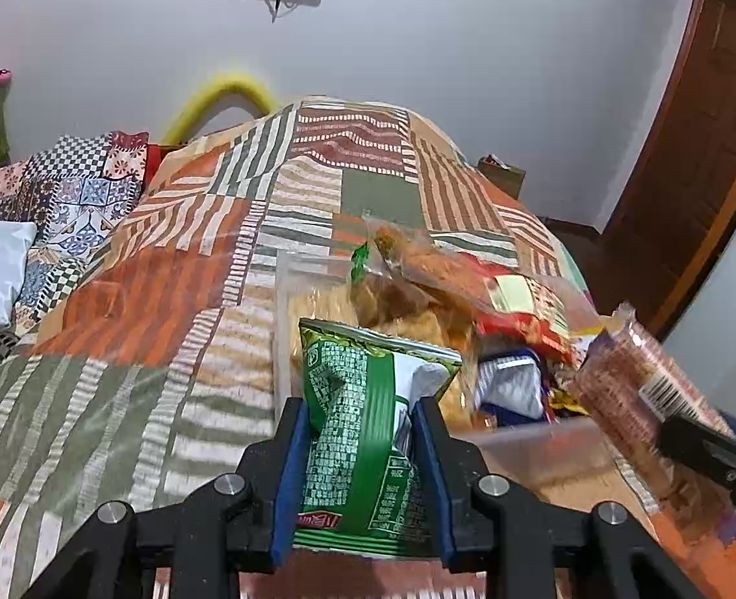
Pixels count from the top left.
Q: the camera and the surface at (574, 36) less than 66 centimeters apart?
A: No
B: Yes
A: A: No
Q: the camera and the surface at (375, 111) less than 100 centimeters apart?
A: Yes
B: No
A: A: Yes
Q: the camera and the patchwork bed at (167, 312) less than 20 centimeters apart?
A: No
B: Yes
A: A: No
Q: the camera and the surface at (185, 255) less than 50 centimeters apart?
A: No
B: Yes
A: B: Yes
